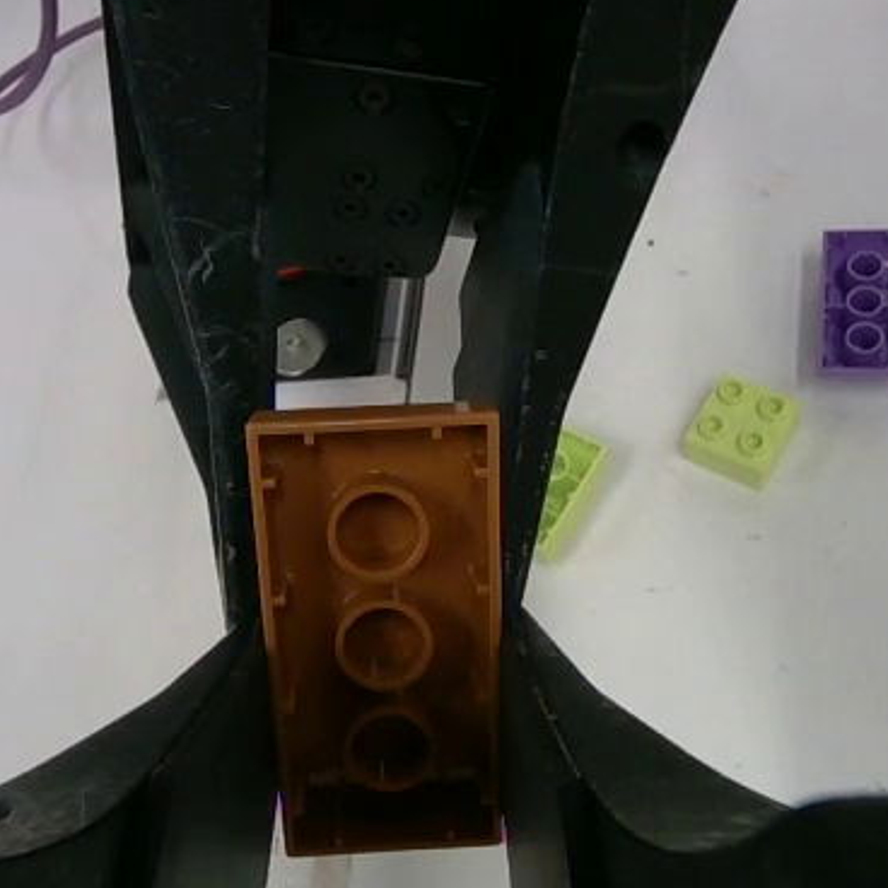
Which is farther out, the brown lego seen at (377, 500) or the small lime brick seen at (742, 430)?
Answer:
The small lime brick lies farther out.
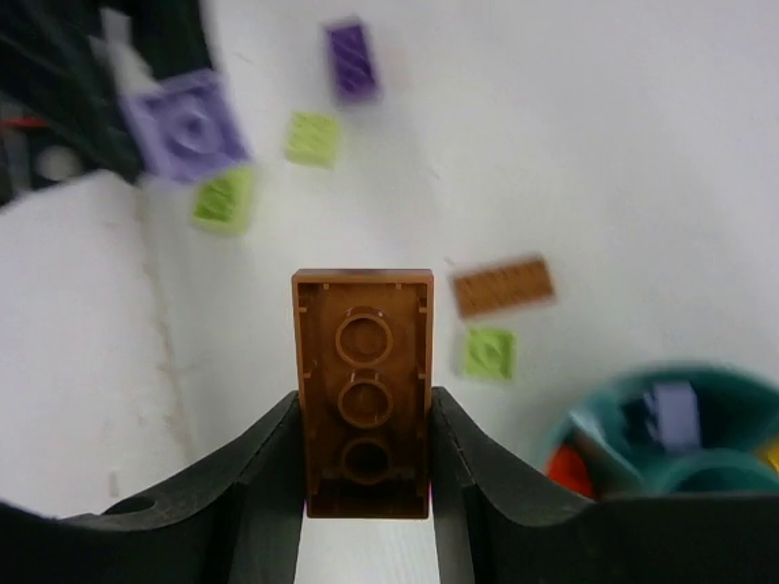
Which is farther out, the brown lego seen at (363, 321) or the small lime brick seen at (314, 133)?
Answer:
The small lime brick lies farther out.
